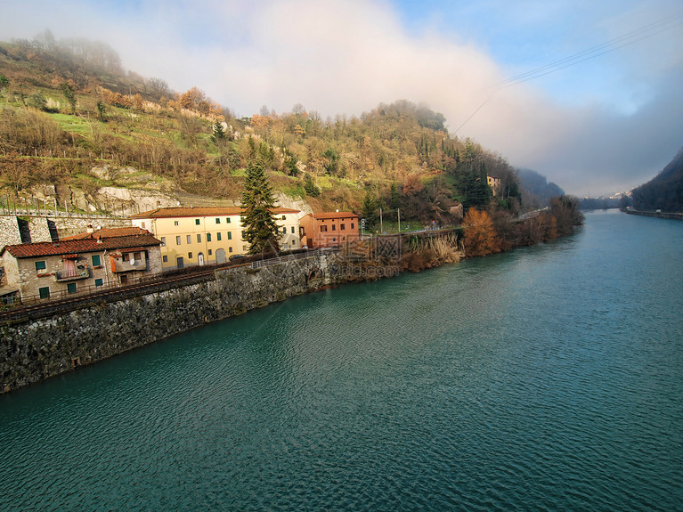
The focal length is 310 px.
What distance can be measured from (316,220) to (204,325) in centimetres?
2660

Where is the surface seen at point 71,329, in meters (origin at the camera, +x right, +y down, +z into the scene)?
(-16.12, 4.39, 18.11)

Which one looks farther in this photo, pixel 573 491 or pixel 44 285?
pixel 44 285

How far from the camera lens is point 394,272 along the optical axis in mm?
41653

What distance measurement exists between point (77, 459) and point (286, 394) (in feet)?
27.7

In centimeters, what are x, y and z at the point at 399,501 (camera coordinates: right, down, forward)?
(175, 753, 964)

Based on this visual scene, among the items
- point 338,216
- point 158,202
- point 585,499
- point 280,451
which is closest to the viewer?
point 585,499

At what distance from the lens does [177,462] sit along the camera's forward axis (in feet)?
37.4

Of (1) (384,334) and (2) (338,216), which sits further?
(2) (338,216)

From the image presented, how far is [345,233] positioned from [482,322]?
97.4 feet

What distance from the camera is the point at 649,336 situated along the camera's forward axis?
19.7 metres

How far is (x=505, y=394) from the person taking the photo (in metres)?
14.8

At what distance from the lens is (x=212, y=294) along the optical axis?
26.6 meters

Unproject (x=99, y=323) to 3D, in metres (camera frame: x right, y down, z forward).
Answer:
(-15.43, 4.29, 19.36)

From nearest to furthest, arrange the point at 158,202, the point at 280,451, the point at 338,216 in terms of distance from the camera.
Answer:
the point at 280,451, the point at 158,202, the point at 338,216

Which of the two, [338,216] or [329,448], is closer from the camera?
[329,448]

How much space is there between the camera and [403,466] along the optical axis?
11.0m

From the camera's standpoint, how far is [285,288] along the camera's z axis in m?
33.3

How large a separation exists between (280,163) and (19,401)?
2431 inches

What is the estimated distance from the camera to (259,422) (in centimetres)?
1368

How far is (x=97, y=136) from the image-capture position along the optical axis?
49.4 meters

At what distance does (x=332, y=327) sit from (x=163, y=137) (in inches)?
2315

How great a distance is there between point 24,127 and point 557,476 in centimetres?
6472
